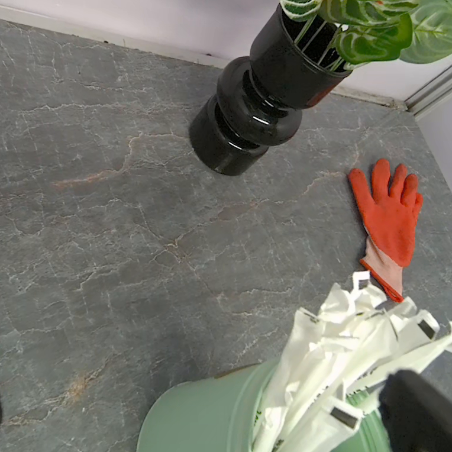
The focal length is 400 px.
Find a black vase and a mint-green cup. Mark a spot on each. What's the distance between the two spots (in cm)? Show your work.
Black vase: at (270, 83), depth ≈ 37.4 cm
Mint-green cup: at (196, 436), depth ≈ 24.3 cm
Gap in the image plane ≈ 23.9 cm
Depth gap = 37.4 - 24.3 = 13.1 cm
Distance = sqrt(gap in the image plane^2 + depth gap^2) = sqrt(23.9^2 + 13.1^2) = 27.3 cm
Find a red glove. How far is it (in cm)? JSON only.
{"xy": [388, 209], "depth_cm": 58.6}
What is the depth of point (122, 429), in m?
0.315
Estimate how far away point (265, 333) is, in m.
0.412
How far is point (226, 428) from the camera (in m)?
0.217
